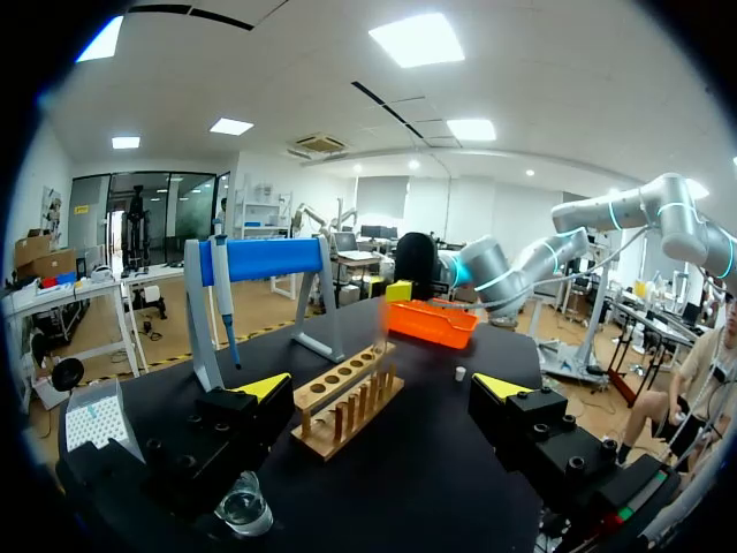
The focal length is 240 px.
Say how far point (250, 334) is from point (548, 213). (Unit: m) Roughly 5.57 meters.
does point (548, 213) exceed 1.7 meters in distance from the camera
Answer yes or no. Yes
Compare the depth of point (507, 191) and point (553, 122). Which is farther? Point (507, 191), I'd say.
Would point (385, 213) be farther from the viewpoint than point (511, 196)? Answer yes or no. Yes
Point (250, 334): more than 3.8 meters from the lens or not? Answer yes or no. No
